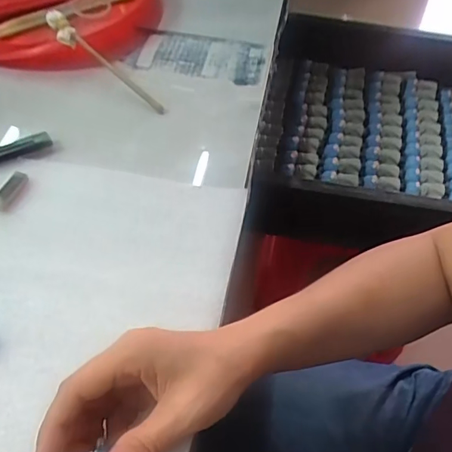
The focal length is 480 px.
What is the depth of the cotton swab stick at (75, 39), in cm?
45.7
